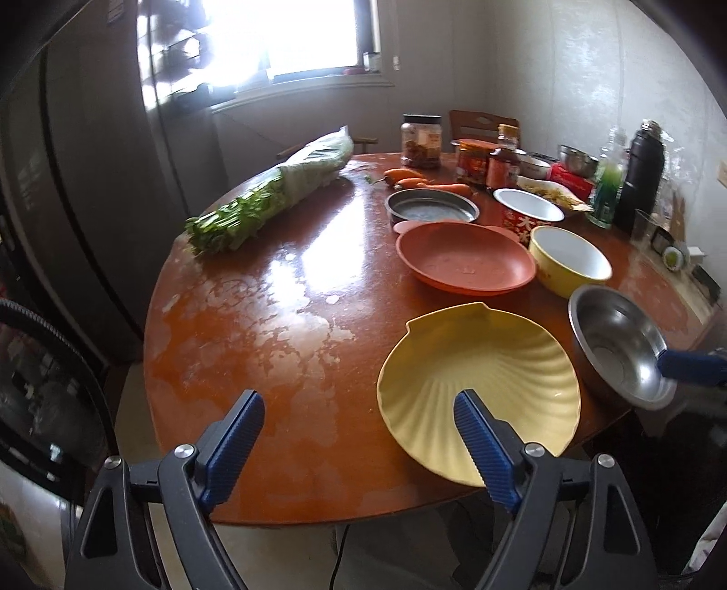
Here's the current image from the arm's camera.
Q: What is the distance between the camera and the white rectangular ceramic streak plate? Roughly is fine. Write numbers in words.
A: Not in view.
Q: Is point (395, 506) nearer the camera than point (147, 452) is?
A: Yep.
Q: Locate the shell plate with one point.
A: (477, 381)
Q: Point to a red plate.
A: (464, 263)
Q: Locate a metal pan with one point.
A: (432, 207)
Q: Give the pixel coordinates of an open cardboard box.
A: Not in the image.
